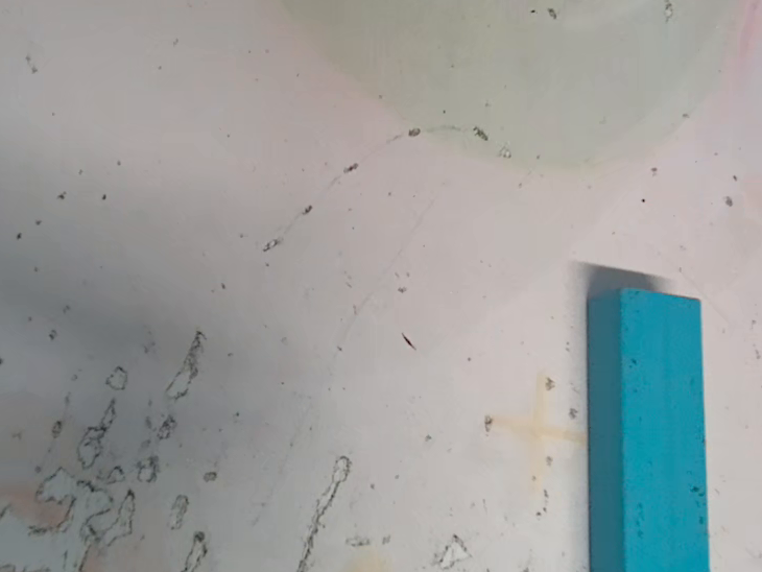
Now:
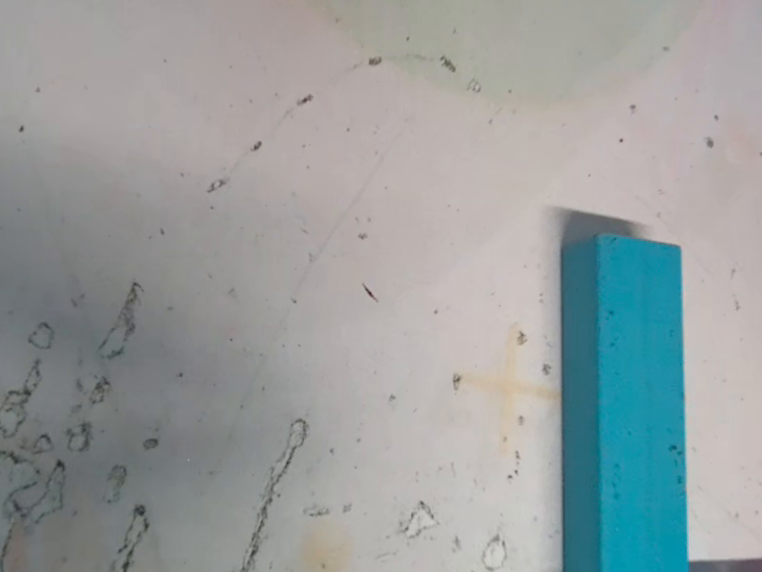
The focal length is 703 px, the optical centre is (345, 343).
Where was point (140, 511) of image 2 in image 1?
[199, 538]
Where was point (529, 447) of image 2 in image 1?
[557, 486]
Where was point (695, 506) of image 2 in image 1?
[718, 546]
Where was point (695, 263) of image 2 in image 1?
[715, 315]
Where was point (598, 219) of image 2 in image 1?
[622, 274]
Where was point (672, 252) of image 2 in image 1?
[692, 304]
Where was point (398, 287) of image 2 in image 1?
[434, 336]
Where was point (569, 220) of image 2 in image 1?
[594, 275]
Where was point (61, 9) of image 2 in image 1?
[140, 93]
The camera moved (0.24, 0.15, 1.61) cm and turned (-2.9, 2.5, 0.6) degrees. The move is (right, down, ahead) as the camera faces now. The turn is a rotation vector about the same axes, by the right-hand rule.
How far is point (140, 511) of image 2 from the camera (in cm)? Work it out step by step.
Same point in image 1: (199, 538)
Lens distortion: small, but non-square pixels can throw off triangulation
Estimated depth ≈ 14.7 cm
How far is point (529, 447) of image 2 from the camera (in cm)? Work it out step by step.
Same point in image 1: (557, 486)
Lens distortion: small, but non-square pixels can throw off triangulation
Estimated depth ≈ 18.2 cm
